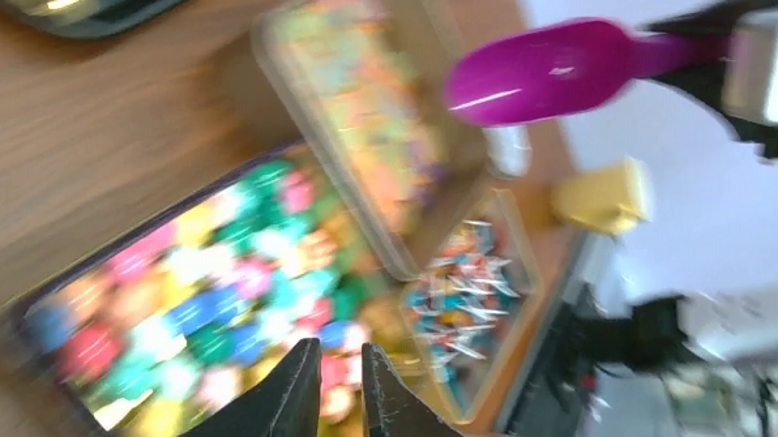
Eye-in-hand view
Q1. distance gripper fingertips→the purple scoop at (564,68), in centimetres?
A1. 24.3 cm

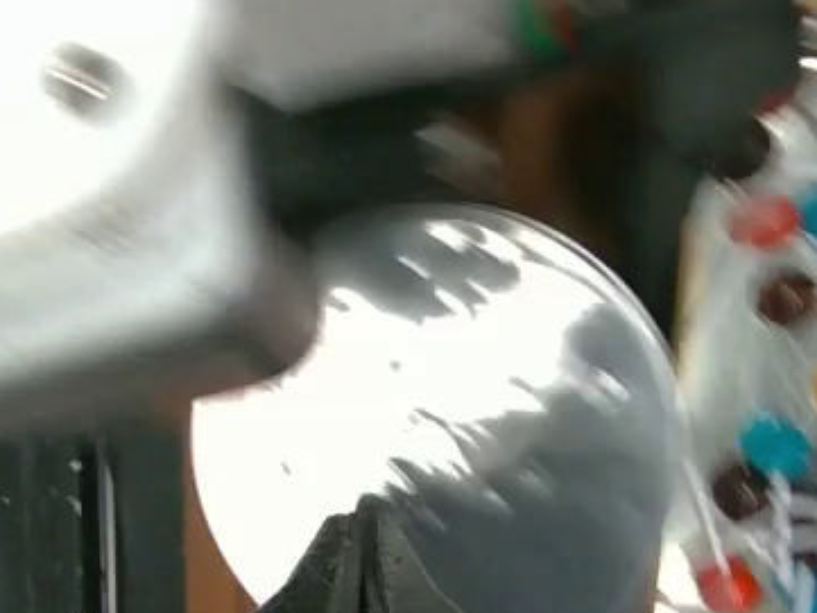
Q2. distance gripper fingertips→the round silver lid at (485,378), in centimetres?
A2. 3.3 cm

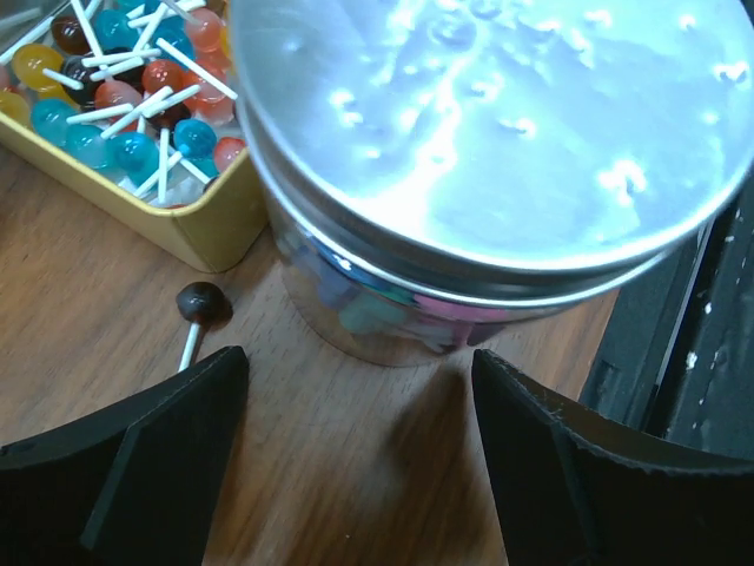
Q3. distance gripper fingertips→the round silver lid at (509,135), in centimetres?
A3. 9.7 cm

